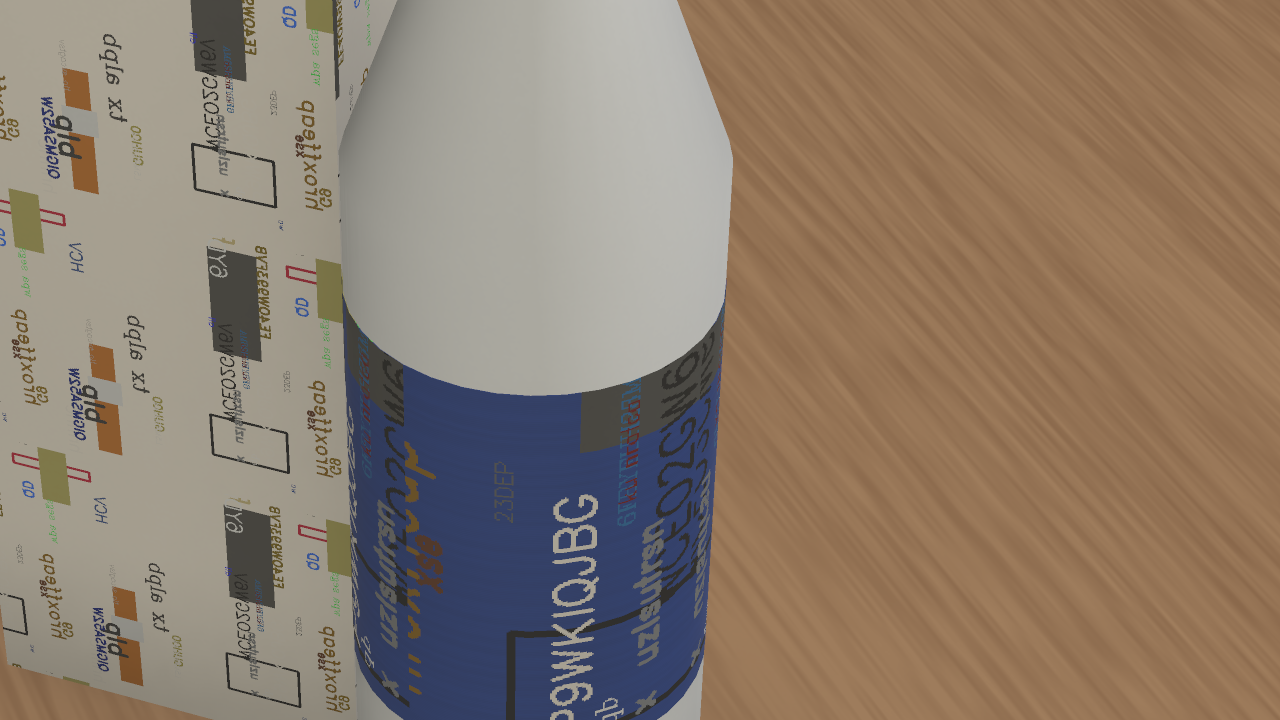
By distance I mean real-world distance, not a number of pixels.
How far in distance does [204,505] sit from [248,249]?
58 millimetres

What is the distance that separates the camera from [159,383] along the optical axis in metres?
0.524

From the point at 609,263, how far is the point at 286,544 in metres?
0.112

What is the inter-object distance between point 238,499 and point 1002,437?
181 millimetres

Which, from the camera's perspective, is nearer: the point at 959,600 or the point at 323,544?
the point at 323,544

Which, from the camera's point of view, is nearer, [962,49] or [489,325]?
[489,325]

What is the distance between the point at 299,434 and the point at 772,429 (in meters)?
0.149

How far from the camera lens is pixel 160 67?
48.4cm

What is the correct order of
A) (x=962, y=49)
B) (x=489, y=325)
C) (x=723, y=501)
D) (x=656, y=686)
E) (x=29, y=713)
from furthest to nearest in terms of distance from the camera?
1. (x=962, y=49)
2. (x=723, y=501)
3. (x=29, y=713)
4. (x=656, y=686)
5. (x=489, y=325)

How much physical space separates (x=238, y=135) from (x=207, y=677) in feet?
0.396

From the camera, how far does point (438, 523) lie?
483mm

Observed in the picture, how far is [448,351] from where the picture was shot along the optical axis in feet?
1.514

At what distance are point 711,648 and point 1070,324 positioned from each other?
0.435ft

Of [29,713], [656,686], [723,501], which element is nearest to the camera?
[656,686]

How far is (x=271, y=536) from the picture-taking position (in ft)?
1.759

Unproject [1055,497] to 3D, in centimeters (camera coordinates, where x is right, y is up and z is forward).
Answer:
(8.4, -2.8, 62.8)

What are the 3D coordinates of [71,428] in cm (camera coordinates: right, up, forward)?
(-9.8, -1.2, 53.7)

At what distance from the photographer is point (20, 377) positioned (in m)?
0.534

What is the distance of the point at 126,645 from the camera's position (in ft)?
1.853

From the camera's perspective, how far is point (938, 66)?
29.81 inches

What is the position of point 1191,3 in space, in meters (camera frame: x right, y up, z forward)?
(0.139, 0.090, 0.785)

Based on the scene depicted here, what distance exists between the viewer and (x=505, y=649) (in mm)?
495
